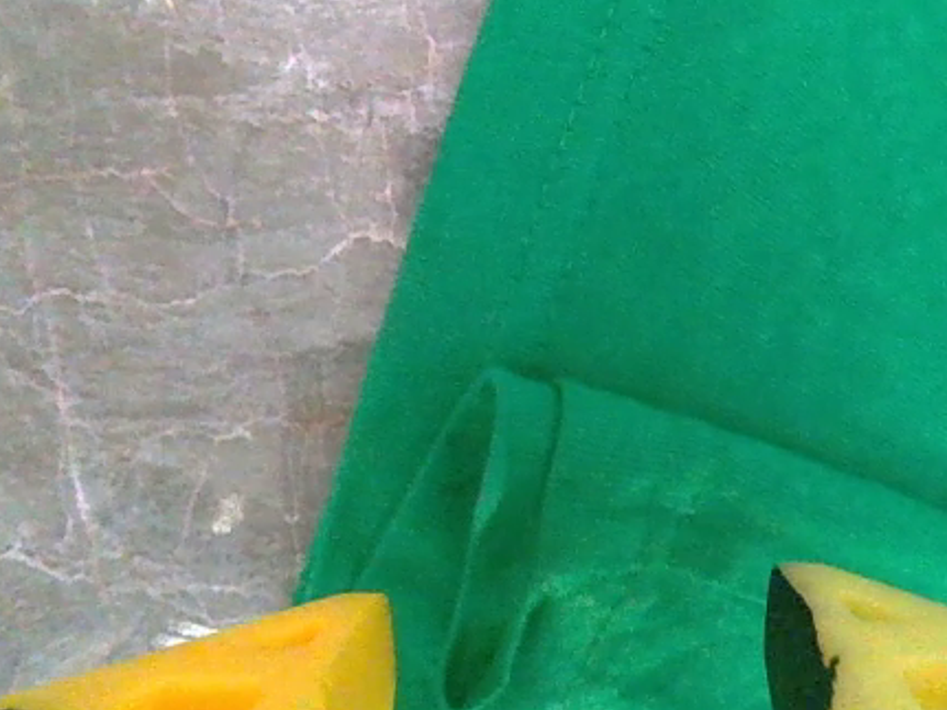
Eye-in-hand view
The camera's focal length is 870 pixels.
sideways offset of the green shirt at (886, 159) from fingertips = 39 millimeters right
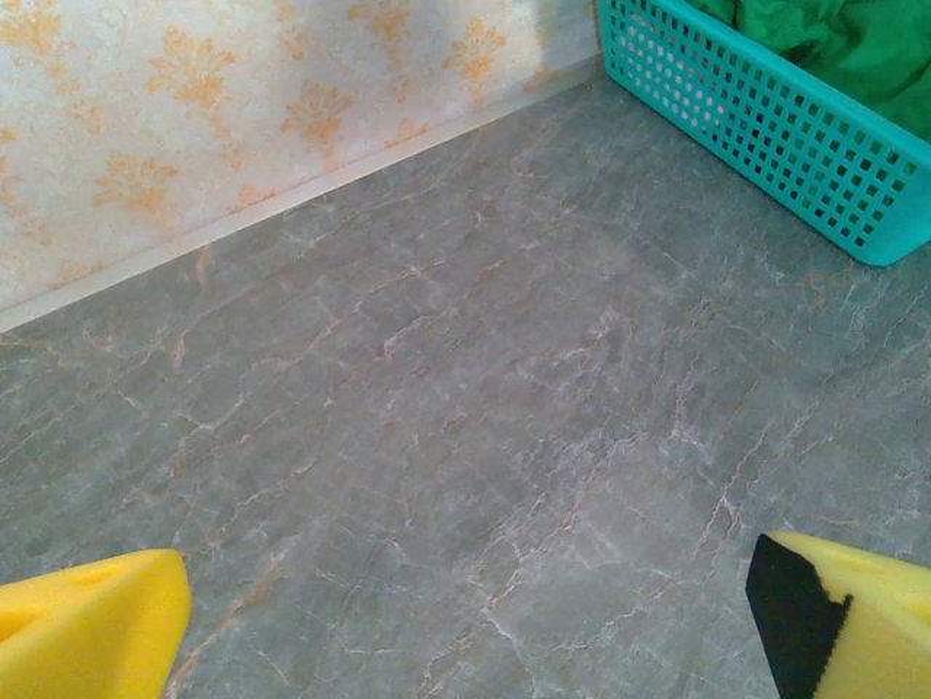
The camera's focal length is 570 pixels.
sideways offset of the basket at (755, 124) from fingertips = 192 millimeters right
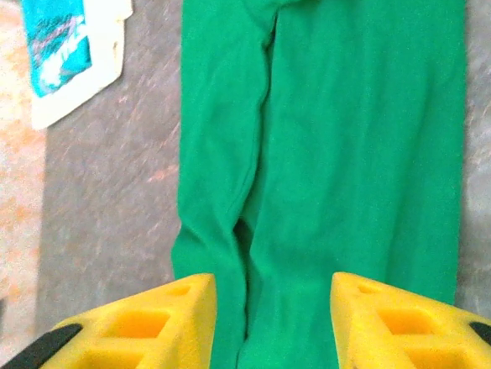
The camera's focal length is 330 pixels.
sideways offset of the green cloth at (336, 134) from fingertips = 38 millimeters right
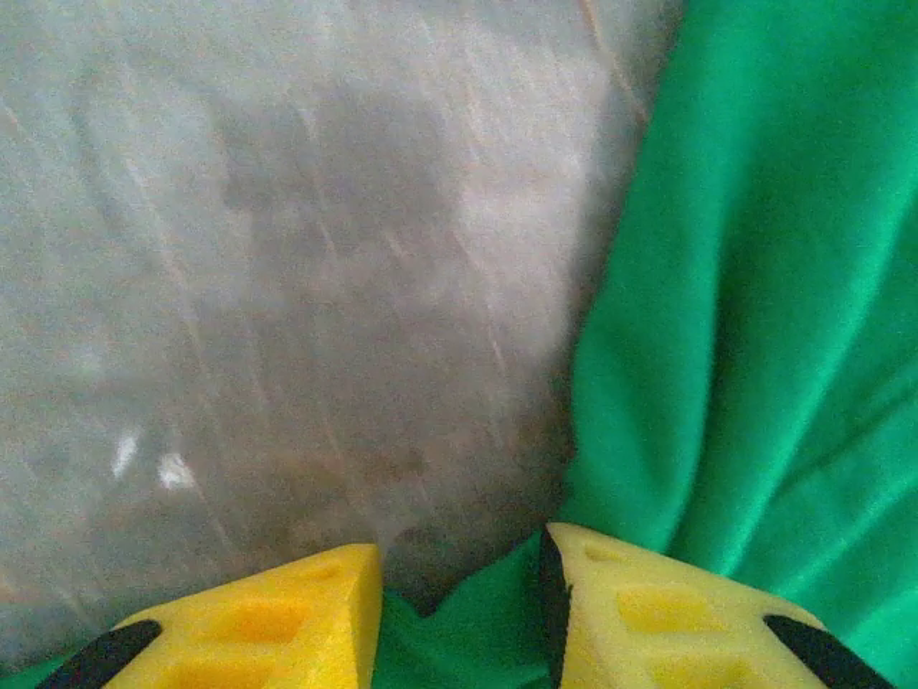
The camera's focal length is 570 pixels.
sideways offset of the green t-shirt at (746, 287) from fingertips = 48 millimeters right
